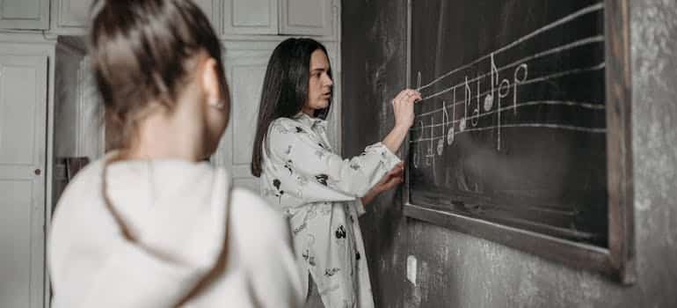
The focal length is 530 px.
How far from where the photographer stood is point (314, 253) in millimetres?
1681

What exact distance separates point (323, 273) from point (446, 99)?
2.20 ft

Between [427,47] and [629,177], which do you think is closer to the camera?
[629,177]

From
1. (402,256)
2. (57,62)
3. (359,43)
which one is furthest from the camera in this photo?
(57,62)

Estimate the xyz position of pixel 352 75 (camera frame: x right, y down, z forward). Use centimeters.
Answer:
(8, -48, 318)

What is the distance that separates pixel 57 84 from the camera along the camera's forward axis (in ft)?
11.8

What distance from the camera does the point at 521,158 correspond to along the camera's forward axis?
0.93 metres

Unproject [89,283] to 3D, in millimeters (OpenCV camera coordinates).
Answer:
(-270, 140, 569)

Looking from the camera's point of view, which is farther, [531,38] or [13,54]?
[13,54]

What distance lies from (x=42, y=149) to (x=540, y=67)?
11.3 feet

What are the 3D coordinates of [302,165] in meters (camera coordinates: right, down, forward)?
(-0.11, 0.04, 1.57)

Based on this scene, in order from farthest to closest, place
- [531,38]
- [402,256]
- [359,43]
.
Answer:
[359,43]
[402,256]
[531,38]

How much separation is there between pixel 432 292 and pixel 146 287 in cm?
127

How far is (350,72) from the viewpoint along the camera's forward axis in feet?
10.6

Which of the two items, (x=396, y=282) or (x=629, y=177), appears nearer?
(x=629, y=177)

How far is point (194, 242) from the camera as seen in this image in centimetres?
58

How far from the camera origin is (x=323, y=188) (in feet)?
5.12

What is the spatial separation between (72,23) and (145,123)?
332cm

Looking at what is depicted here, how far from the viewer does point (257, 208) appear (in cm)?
60

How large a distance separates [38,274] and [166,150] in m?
3.39

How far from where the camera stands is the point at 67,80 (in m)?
3.74

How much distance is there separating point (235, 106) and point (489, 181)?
2804 millimetres

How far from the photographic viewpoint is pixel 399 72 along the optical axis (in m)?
2.04
